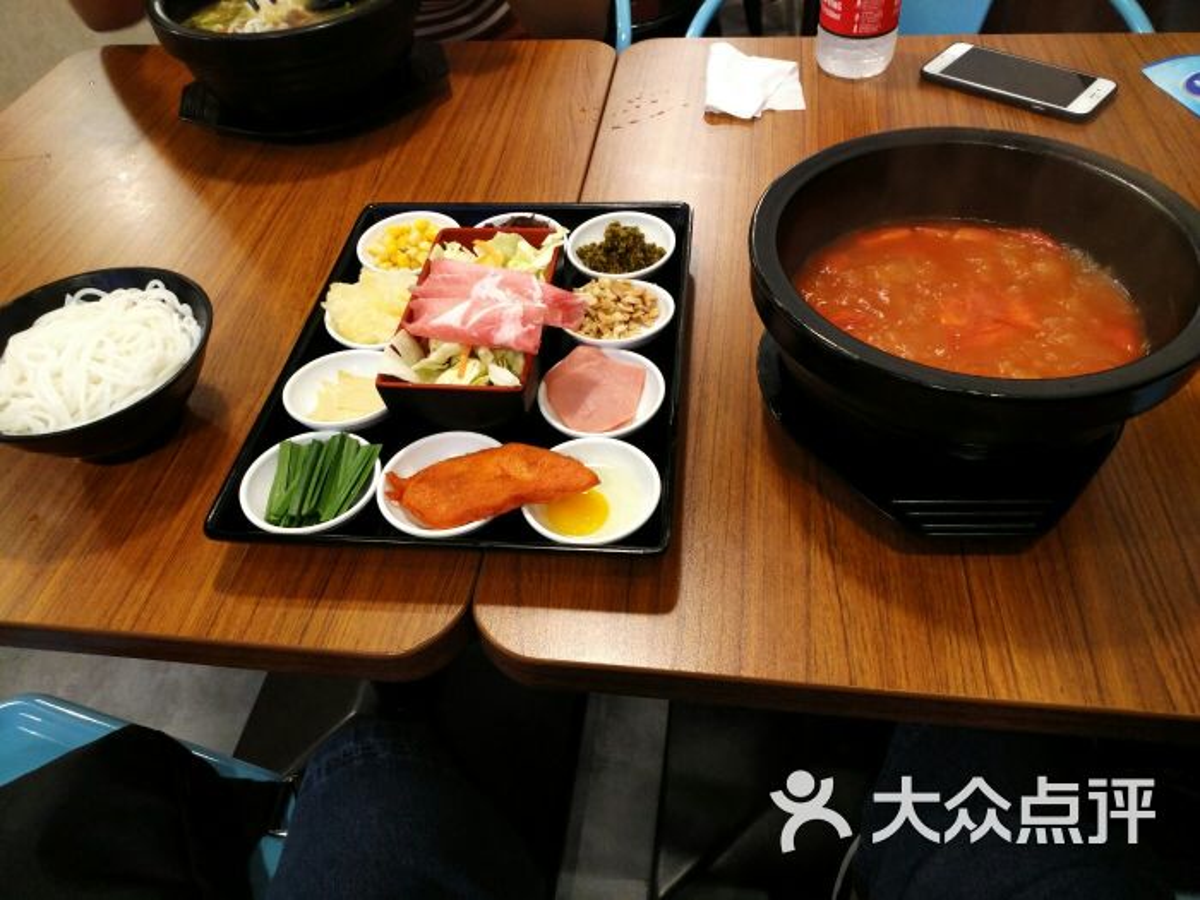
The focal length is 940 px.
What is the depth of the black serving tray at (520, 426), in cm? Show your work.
Opposite edges: (212, 502), (676, 502)
True span ≈ 30.0 cm
Apparent span = 676 - 212 = 464 px
Distance = focal length × true span / apparent span = 940 × 30.0 / 464 = 60.8 cm
